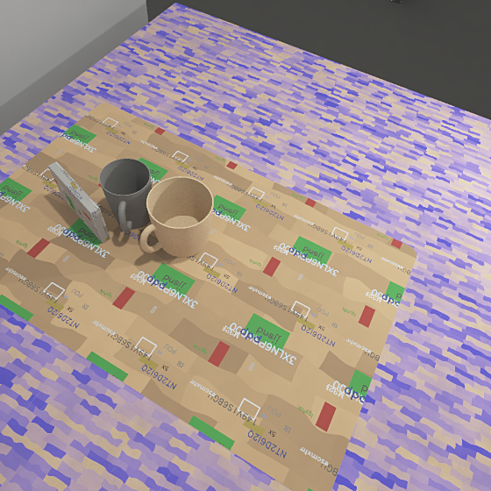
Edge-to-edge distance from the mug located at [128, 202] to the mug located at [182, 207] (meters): 0.009 m
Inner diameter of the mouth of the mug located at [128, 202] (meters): 0.072 m
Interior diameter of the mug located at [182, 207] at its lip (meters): 0.093 m
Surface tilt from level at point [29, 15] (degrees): 90 degrees
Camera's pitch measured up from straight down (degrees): 33 degrees
